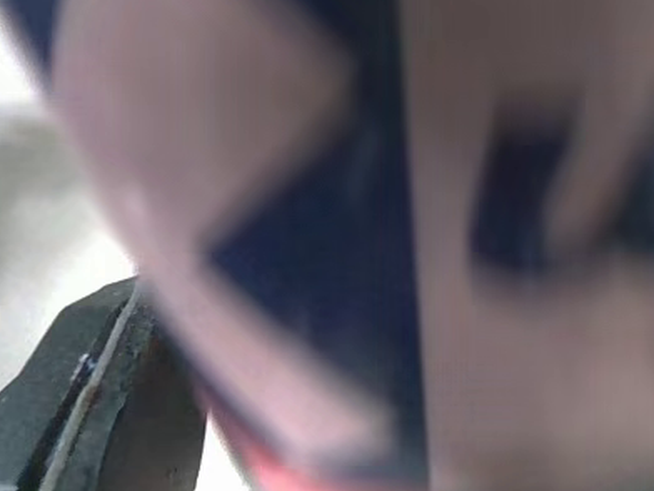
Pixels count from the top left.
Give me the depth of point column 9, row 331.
19 cm

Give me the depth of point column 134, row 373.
7 cm

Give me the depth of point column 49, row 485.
6 cm

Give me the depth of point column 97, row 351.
7 cm

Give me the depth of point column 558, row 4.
4 cm

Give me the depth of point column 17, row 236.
22 cm

